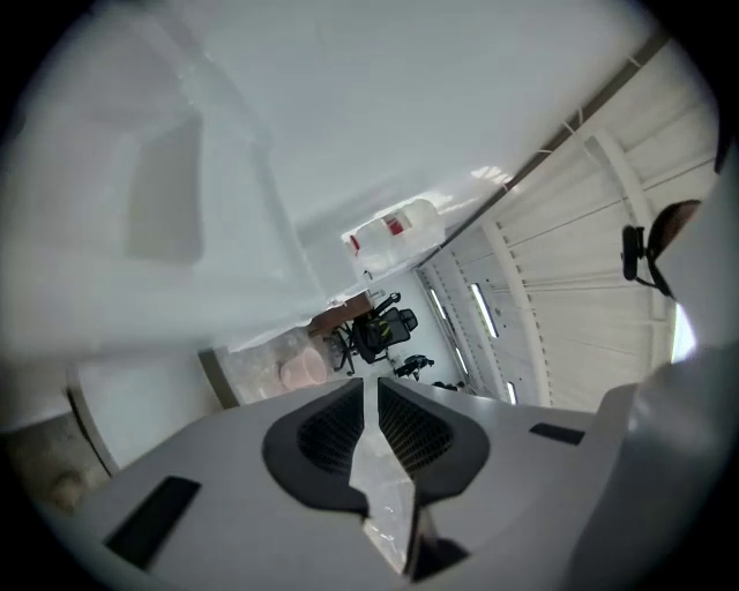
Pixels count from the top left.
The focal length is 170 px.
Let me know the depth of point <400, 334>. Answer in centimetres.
Approximately 248.2 cm
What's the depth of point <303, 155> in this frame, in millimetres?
Approximately 477 mm
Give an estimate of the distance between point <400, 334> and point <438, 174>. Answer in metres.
Approximately 2.034 m
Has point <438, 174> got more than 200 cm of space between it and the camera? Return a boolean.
False
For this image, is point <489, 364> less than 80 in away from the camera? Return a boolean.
False
